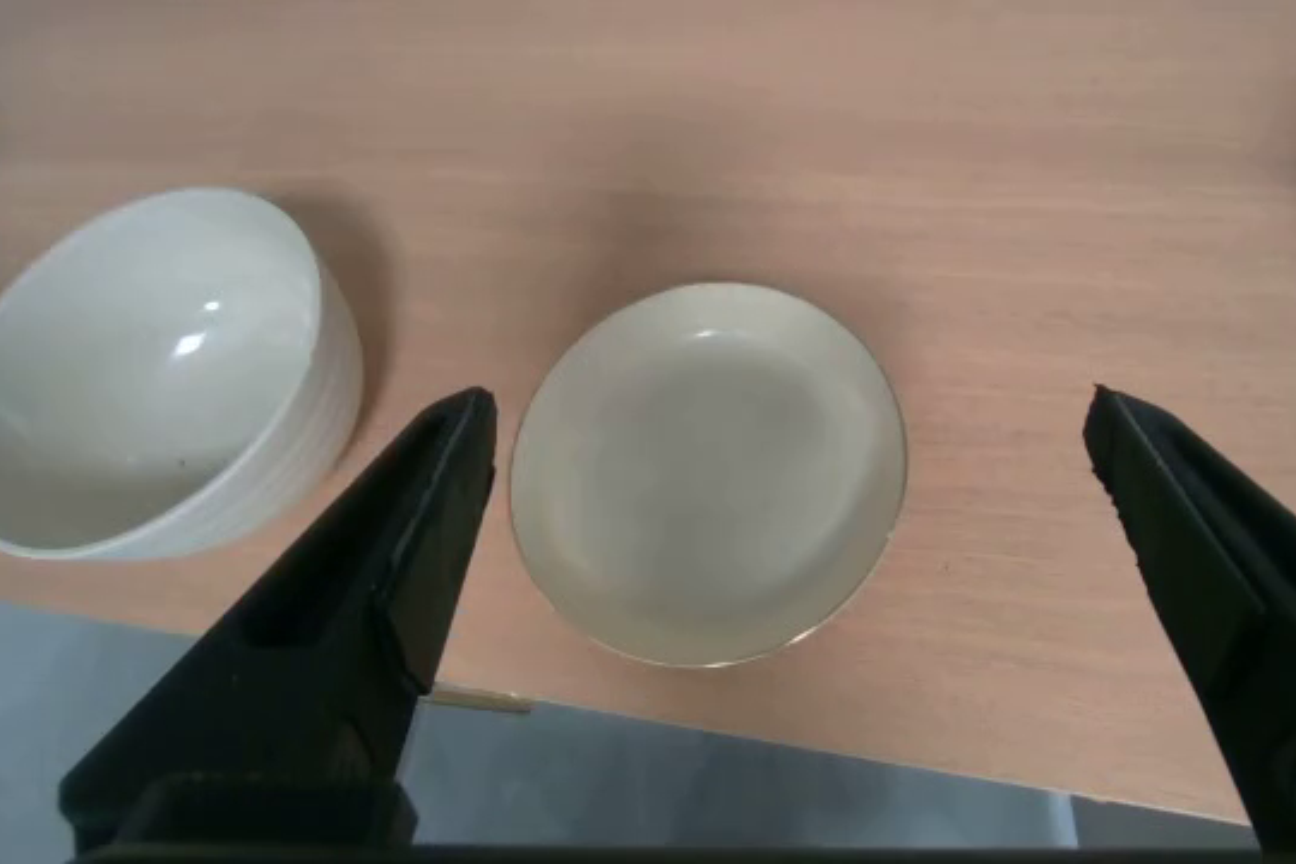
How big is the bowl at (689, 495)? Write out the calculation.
Actual span ≈ 15.1 cm
Edge pixels: (577, 627), (836, 325)
Span in pixels = √((836 − 577)² + (627 − 325)²) = 398 px
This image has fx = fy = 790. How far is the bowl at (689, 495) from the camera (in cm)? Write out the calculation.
Depth = focal length × actual span / span in pixels = 790 × 15.1 / 398 = 30.0 cm
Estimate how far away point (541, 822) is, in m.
0.96
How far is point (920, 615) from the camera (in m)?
0.28
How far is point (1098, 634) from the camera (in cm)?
26.9
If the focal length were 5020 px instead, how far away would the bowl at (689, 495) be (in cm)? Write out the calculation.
Depth = focal length × actual span / span in pixels = 5020 × 15.1 / 398 = 190.5 cm
